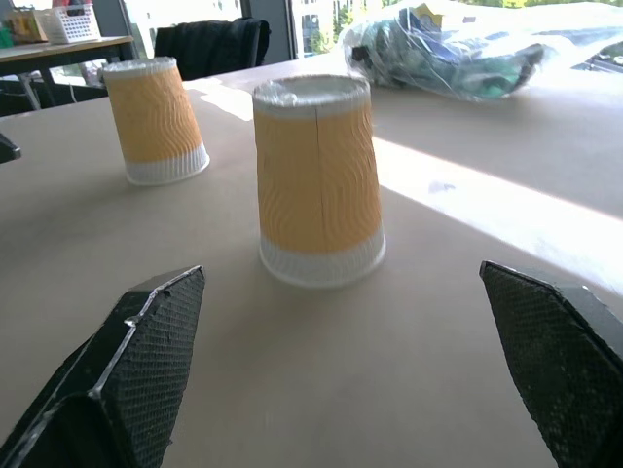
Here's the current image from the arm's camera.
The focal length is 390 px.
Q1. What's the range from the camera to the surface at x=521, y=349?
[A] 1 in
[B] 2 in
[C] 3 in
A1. [C]

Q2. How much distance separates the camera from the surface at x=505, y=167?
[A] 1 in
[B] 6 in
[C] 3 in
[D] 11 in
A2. [D]

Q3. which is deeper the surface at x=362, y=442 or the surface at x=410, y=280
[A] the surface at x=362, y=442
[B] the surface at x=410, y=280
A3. [B]

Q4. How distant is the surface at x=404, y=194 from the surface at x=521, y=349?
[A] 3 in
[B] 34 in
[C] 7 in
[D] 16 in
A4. [C]

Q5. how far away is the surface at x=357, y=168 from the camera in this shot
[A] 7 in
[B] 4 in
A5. [A]

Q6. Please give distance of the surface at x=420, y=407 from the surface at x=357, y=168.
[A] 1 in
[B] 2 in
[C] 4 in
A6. [C]

